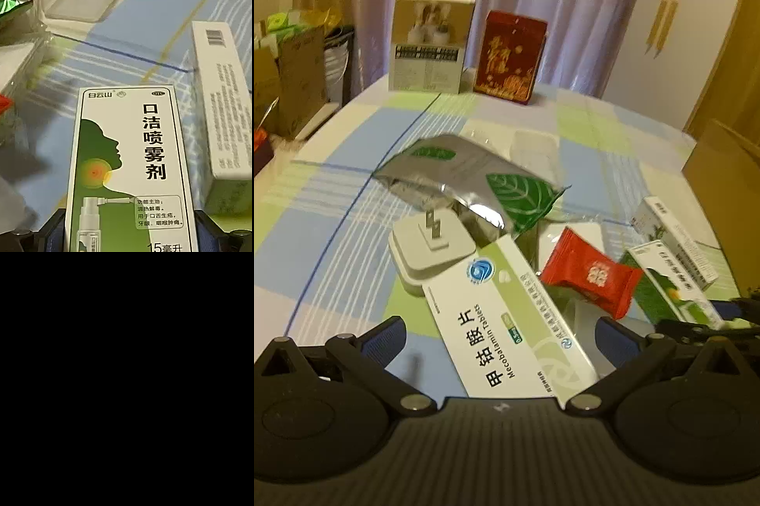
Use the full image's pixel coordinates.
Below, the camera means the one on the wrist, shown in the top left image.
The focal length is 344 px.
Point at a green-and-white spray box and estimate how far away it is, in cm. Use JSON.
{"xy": [132, 171], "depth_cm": 13.9}
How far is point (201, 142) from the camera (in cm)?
18.6
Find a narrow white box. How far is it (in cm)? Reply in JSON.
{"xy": [225, 112], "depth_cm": 16.9}
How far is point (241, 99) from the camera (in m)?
0.174
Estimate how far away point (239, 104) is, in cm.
17.2
